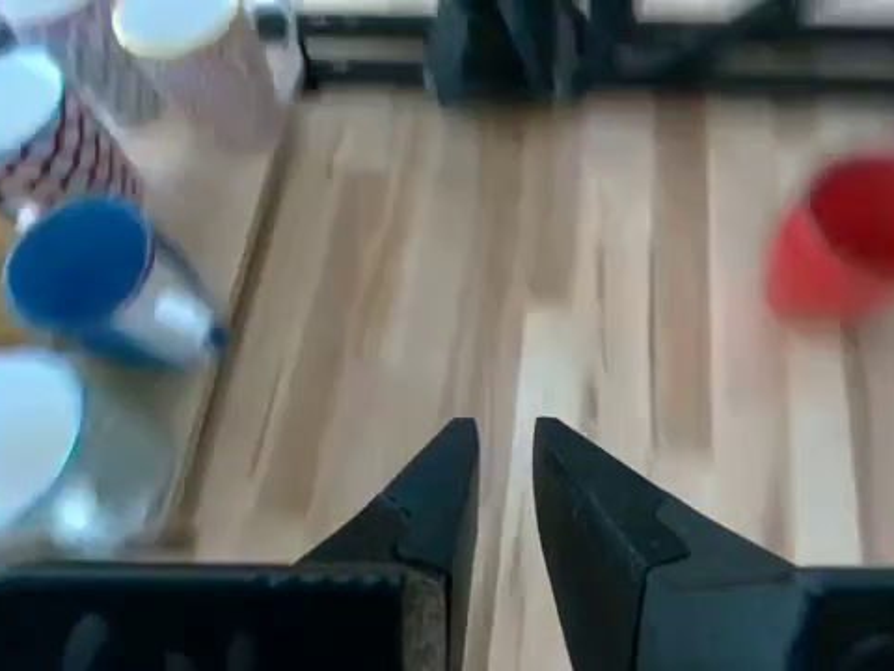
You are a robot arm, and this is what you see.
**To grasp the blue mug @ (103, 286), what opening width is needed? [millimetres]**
It measures about 70 mm.

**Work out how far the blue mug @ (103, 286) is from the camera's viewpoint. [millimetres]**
Roughly 343 mm from the viewpoint.

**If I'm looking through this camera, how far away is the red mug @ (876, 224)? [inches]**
Somewhere near 14.7 in.

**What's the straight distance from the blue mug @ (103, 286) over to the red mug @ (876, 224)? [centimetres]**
I'd say 46.8 cm.

